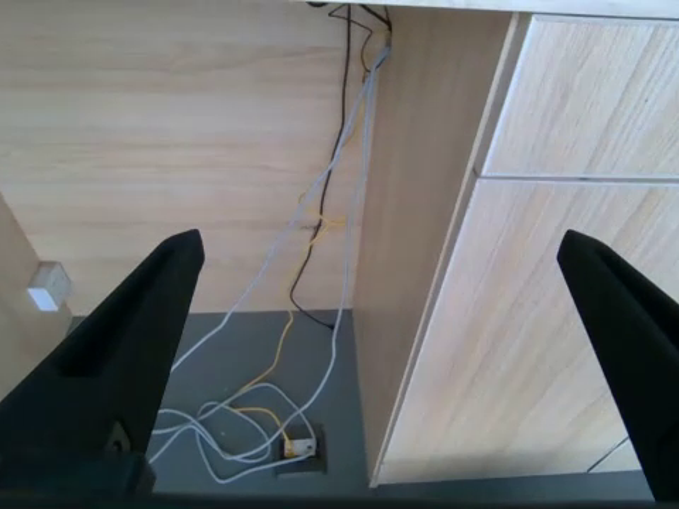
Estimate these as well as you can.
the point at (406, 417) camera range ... 71.5 cm
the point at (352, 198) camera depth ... 104.9 cm
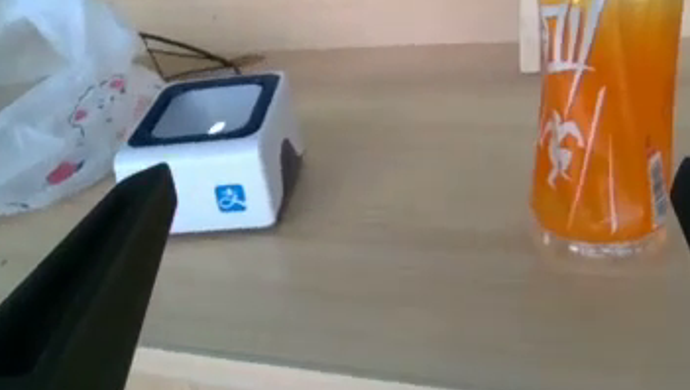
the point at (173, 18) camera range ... 83.3 cm
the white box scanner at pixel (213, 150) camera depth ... 37.3 cm
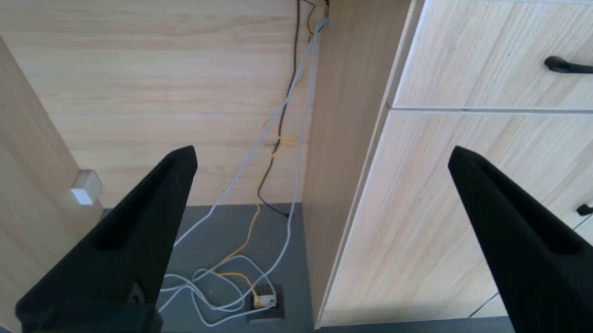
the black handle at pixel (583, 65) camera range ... 35.6 cm
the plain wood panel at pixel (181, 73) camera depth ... 92.0 cm
